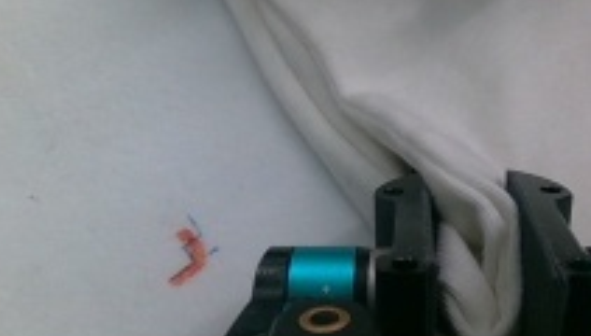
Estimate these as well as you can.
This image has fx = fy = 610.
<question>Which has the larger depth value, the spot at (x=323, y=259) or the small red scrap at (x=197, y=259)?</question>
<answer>The small red scrap at (x=197, y=259).</answer>
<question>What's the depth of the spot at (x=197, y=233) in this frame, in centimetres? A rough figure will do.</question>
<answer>12 cm.</answer>
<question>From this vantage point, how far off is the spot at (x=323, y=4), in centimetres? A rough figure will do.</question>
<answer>14 cm.</answer>
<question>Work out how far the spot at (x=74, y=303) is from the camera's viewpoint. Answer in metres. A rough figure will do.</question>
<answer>0.11 m.</answer>
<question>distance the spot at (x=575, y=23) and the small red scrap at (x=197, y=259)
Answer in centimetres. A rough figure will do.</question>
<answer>10 cm.</answer>
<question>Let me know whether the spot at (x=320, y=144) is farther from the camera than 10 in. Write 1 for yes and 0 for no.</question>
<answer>0</answer>
